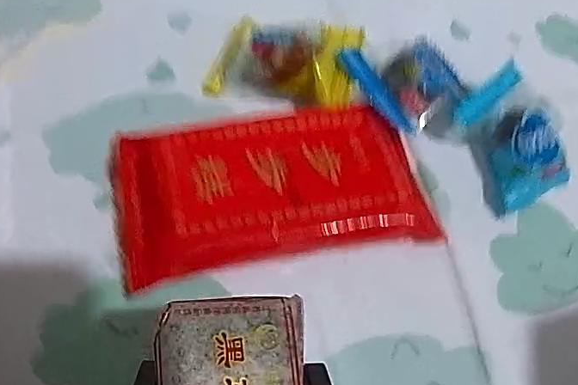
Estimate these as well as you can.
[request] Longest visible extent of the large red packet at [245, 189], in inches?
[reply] about 4.1 inches
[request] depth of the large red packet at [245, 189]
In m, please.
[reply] about 0.172 metres
